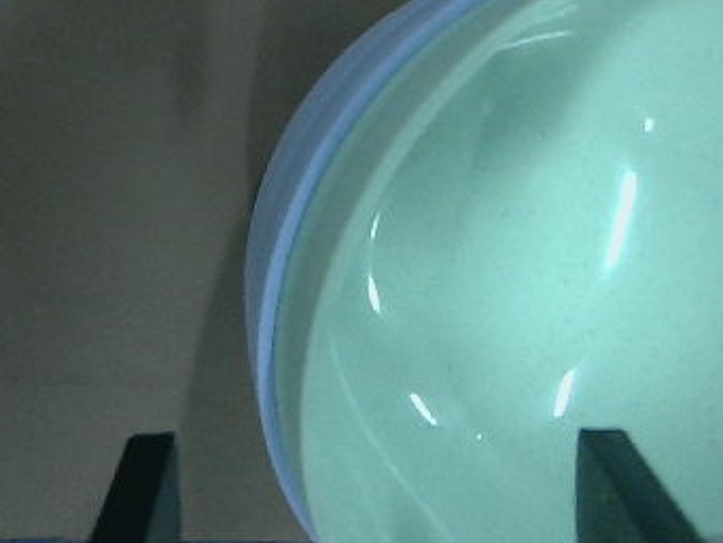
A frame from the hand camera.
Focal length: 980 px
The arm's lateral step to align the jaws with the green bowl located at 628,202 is 7.5 cm to the right.
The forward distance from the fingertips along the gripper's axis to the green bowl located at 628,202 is 10.7 cm.
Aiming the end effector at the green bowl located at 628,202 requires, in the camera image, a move up.
